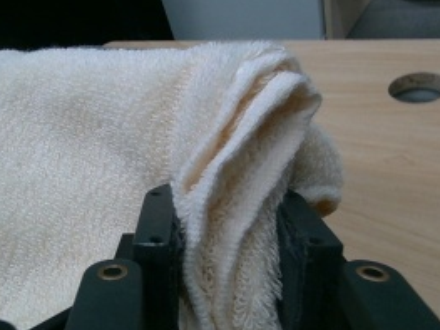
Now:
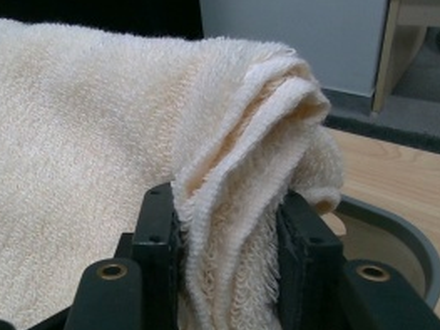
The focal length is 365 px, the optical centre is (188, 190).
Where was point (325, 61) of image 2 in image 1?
[276, 16]
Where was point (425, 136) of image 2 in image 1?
hidden
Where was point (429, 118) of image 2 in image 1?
hidden
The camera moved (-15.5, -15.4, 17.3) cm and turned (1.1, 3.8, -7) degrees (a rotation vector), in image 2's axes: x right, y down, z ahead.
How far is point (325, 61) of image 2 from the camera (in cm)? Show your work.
In image 1: (276, 16)
Lens distortion: small
Corrected for the turn = (276, 16) rotated by (-1.1, -3.8, 7) degrees = (270, 37)
Disparity in x = 270 - 325 = -55 px
Pixels from centre = 270 - 188 = 82 px
Depth = (focal length * move right - pixels from centre * move ahead) / disparity = (365 * (-15.5) - 82 * 17.3) / (-55) = (-5657.5 - 1418.6) / (-55) = -7076.1 / (-55) = 128.7 cm
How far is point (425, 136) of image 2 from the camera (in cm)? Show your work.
In image 1: hidden, so can't triangulate
Depth by eye ~ 120.2 cm
